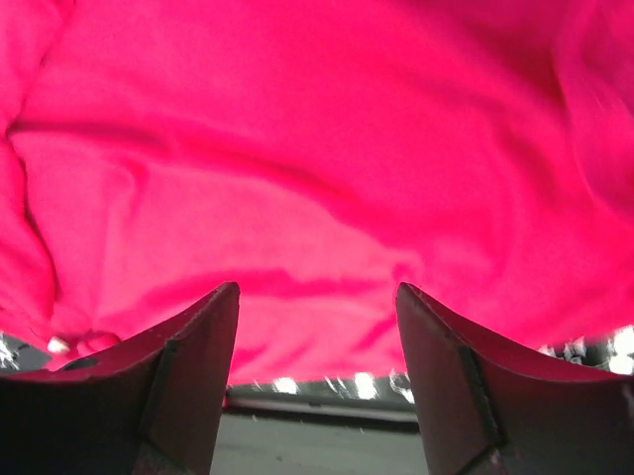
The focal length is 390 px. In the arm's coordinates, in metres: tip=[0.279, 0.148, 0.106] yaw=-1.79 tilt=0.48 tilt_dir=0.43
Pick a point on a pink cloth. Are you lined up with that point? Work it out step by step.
Pink cloth: at (318, 148)
Spot straight below the gripper: (365, 200)
Gap right in the picture ~ -0.028 m
Gap up in the picture ~ 0.030 m
Picture right, in the arm's axes = (cos(yaw), sin(yaw)) = (cos(-1.79), sin(-1.79)) = (-0.217, -0.976)
Picture up, in the arm's axes = (-sin(yaw), cos(yaw)) = (0.976, -0.217)
Move = gap right * picture right + gap up * picture up = -0.028 * (-0.217, -0.976) + 0.030 * (0.976, -0.217) = (0.035, 0.021) m
Target = tip + move = (0.279, 0.148) + (0.035, 0.021) = (0.314, 0.169) m
Distance to move = sqrt(0.035**2 + 0.021**2) = 0.041 m
Lined up (within 0.02 m)? 0.041 >= 0.02, so no
